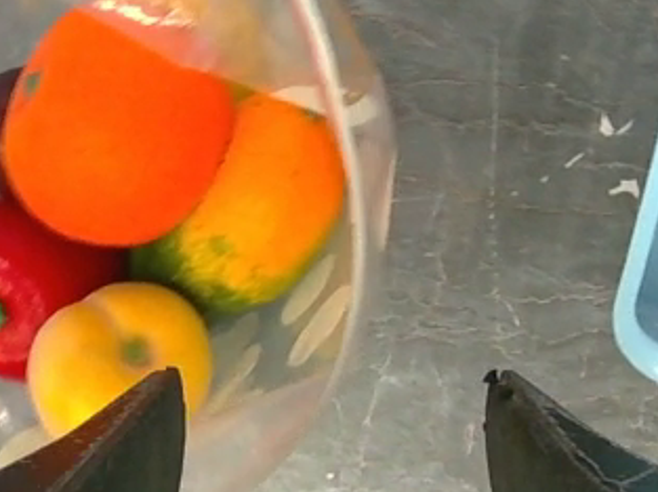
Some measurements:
[request] Is the right half of the image free of the red apple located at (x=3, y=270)?
[reply] Yes.
[request] Viewed in portrait after an anticlockwise quarter-turn, does the red apple lie toward the bottom or top?
[reply] Bottom.
[request] Is there more horizontal room between the orange located at (x=116, y=133) and the right edge of the photo than between it and the left edge?
[reply] Yes.
